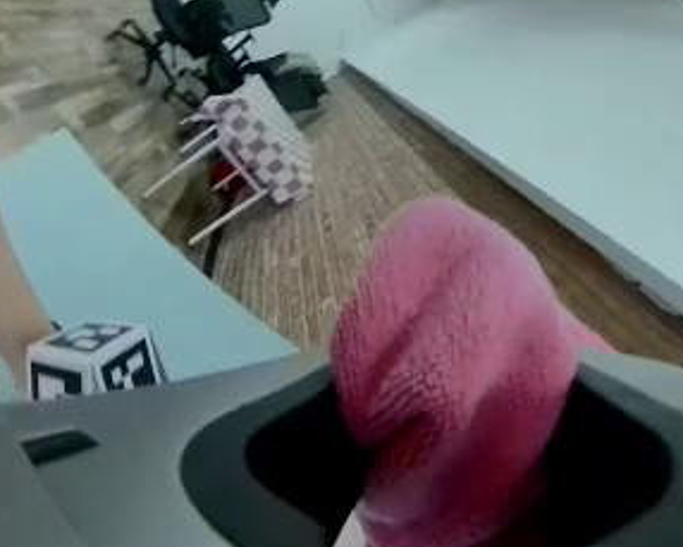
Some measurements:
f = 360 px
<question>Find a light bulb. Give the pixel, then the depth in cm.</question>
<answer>no light bulb in view</answer>
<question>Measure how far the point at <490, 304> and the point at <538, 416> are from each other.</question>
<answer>3.1 cm</answer>
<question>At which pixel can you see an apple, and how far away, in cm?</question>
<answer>not in frame</answer>
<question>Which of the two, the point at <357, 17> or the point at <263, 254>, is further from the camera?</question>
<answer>the point at <357, 17></answer>
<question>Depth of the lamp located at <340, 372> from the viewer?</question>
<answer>no lamp in this image</answer>
